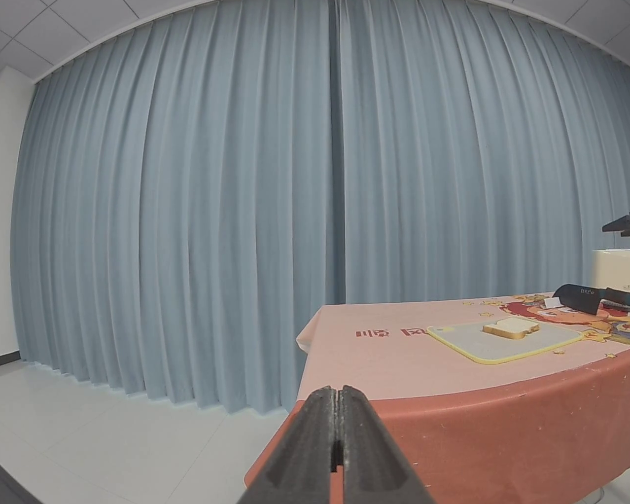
need distance the surface at (189, 290) to the surface at (173, 414)
Report lengths in feet.
I'd say 2.4 feet.
So is the surface at (315, 146) further from the camera than 9.3 feet, would you say? Answer yes or no.
no
Give me the depth of the surface at (173, 414). Report lengths in feet.
Estimated at 3.9 feet.
